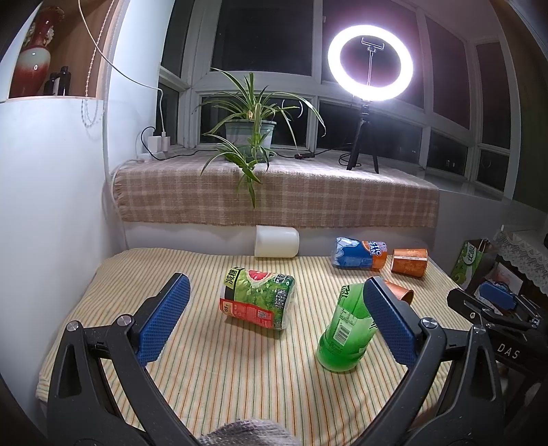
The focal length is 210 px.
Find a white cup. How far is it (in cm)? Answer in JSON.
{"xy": [278, 242], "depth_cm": 45.6}
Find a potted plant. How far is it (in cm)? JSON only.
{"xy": [248, 107], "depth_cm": 52.1}
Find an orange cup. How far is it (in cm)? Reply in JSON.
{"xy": [410, 262], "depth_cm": 40.0}
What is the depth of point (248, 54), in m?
0.96
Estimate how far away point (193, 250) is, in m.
0.51
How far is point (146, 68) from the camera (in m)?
0.48
